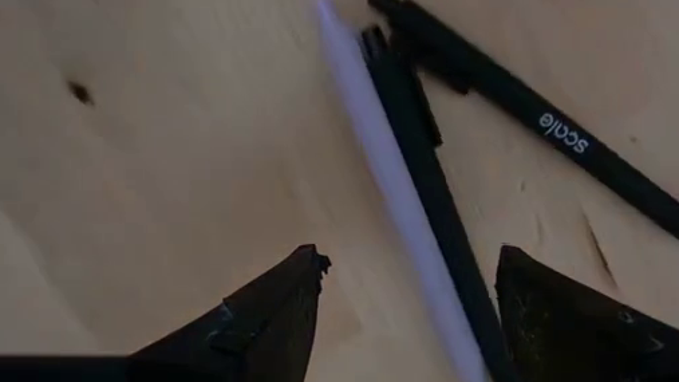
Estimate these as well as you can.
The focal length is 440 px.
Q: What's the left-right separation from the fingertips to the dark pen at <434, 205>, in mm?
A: Right by 14 mm.
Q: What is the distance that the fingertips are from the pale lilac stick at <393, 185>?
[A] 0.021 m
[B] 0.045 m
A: B
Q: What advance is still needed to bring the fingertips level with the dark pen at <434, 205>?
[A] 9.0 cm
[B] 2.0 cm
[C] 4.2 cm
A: C
